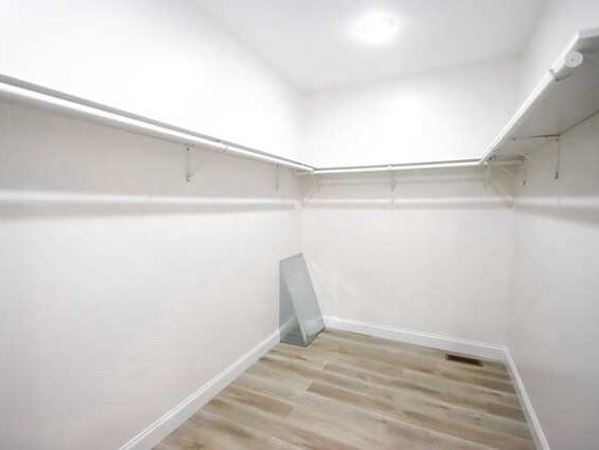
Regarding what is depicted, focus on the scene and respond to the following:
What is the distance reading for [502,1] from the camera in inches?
73.3

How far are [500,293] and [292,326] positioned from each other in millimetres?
1952

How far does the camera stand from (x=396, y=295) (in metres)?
3.09

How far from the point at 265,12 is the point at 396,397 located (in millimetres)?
2825

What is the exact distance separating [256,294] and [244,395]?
792 millimetres

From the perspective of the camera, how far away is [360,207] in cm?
319

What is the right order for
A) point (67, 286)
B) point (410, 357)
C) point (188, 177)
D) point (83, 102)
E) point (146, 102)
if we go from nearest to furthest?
point (83, 102) < point (67, 286) < point (146, 102) < point (188, 177) < point (410, 357)

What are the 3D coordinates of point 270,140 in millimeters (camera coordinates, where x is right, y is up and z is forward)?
(-282, 787, 2757)

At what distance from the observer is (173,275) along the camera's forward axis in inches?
70.5

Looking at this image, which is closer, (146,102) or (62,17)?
(62,17)

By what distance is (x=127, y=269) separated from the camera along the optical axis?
60.1 inches

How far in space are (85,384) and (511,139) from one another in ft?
8.45

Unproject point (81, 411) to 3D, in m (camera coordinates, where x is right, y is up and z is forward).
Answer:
(-1.00, -0.86, 1.32)

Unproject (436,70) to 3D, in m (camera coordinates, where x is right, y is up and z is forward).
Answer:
(1.27, 1.45, 2.82)

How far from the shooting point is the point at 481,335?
2.82m

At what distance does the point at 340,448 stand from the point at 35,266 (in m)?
1.81

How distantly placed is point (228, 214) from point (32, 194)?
123cm

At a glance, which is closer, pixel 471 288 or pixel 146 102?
pixel 146 102

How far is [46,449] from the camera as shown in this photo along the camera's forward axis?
120 cm

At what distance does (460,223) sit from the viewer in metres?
2.83

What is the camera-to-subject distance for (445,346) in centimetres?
292

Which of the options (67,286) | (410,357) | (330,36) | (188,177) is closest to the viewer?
(67,286)

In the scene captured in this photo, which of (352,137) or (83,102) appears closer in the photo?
(83,102)
